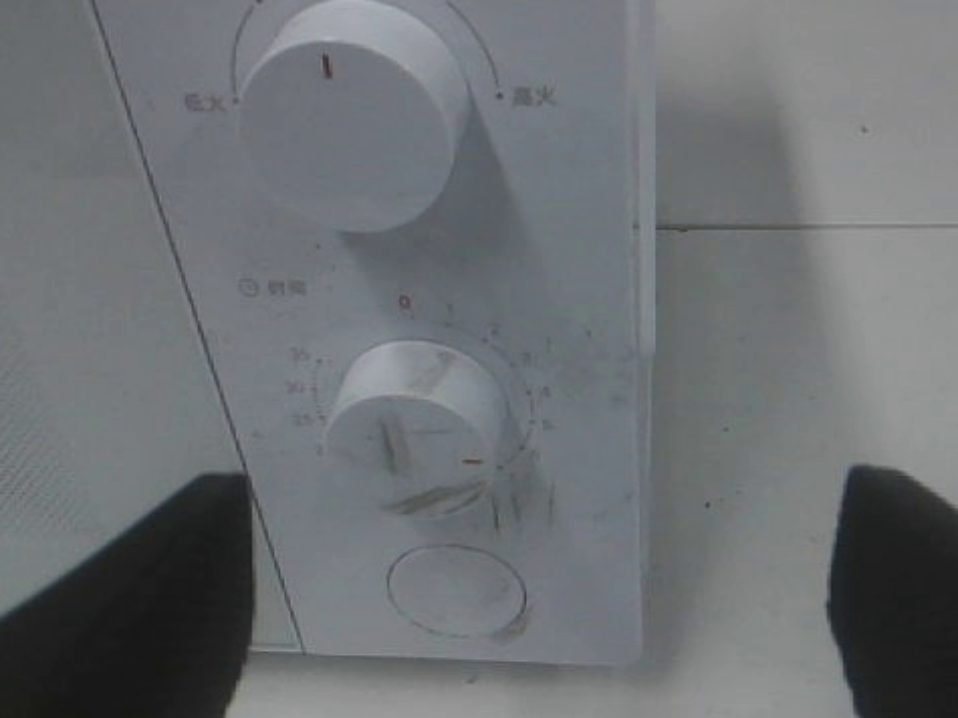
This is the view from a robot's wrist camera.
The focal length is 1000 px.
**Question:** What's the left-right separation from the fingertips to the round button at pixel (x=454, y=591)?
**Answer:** left by 2.0 cm

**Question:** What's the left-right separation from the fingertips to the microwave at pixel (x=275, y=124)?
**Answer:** left by 4.3 cm

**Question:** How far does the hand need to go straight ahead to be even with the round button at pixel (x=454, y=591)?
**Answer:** 11.1 cm

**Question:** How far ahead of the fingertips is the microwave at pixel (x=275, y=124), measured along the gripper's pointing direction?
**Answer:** 6.5 cm

